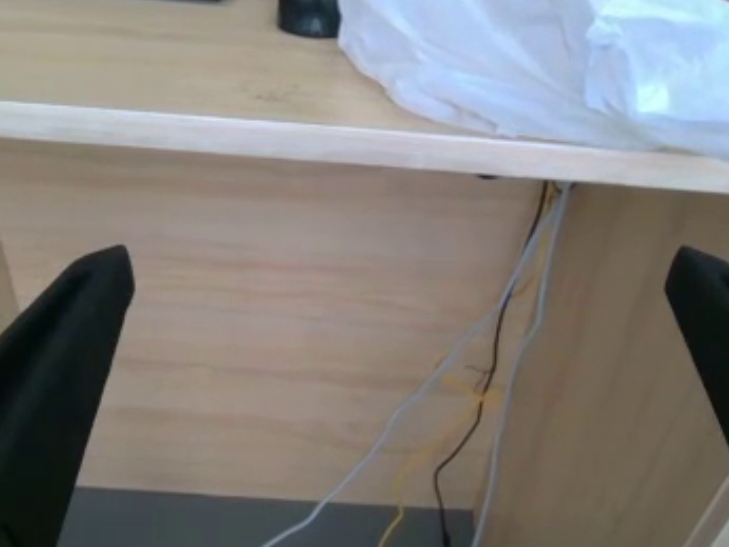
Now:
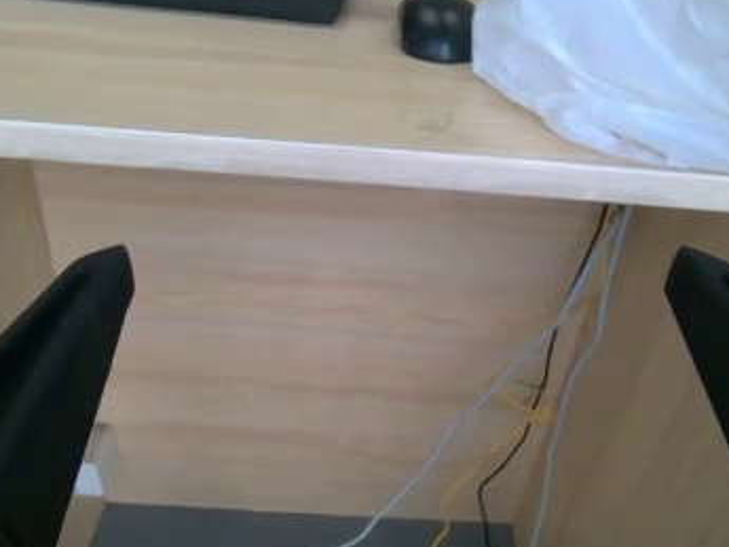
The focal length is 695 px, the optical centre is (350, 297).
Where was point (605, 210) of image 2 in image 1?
[542, 192]
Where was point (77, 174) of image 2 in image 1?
[17, 157]
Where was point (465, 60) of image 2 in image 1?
[334, 34]
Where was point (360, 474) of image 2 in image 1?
[315, 458]
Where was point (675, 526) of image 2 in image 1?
[598, 509]
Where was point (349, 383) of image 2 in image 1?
[299, 367]
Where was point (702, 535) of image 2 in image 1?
[620, 516]
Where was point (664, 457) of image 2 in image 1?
[590, 439]
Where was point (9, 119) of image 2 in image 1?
out of view
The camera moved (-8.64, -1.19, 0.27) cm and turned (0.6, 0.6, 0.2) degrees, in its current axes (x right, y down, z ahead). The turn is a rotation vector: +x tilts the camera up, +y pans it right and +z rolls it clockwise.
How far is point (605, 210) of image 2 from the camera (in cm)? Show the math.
In image 1: (542, 192)
Lens distortion: small
Without the rotation = (542, 192) rotated by (-0.6, -0.6, -0.2) degrees = (534, 199)
Shift in x = 534 - 605 = -71 px
Pixels from centre = 534 - 350 = 184 px
Depth = (focal length * move right - pixels from centre * move ahead) / shift = (695 * (-8.64) - 184 * 0.27) / (-71) = (-6004.8 - 49.68) / (-71) = -6054.48 / (-71) = 85.3 cm
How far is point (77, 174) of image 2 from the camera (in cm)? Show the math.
In image 1: (17, 157)
Lens distortion: small
Without the rotation = (17, 157) rotated by (-0.6, -0.6, -0.2) degrees = (8, 165)
Shift in x = 8 - 77 = -69 px
Pixels from centre = 8 - 350 = -342 px
Depth = (focal length * move right - pixels from centre * move ahead) / shift = (695 * (-8.64) - (-342) * 0.27) / (-69) = (-6004.8 - (-92.34)) / (-69) = -5912.46 / (-69) = 85.7 cm
